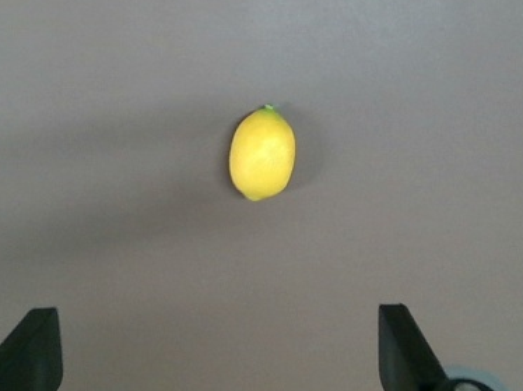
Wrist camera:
(1) The yellow lemon width (meters)?
Solution: About 0.061 m, judging by the image.
(2) Before I go further, how long is the yellow lemon (meters)?
Solution: It comes to about 0.086 m.
